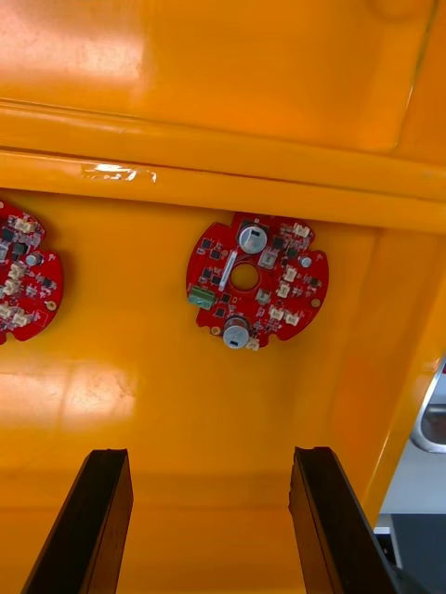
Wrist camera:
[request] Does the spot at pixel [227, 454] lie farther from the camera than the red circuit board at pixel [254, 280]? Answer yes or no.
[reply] Yes.
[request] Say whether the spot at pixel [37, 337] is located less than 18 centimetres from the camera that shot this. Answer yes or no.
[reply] No.
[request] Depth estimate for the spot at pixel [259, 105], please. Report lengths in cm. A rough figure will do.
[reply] 21 centimetres or so.
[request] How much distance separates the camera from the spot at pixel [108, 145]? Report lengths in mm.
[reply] Looks like 150 millimetres.
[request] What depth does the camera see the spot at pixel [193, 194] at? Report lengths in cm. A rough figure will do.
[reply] I'd estimate 16 centimetres.
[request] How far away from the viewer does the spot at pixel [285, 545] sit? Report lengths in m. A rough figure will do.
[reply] The spot at pixel [285, 545] sits about 0.30 metres away.
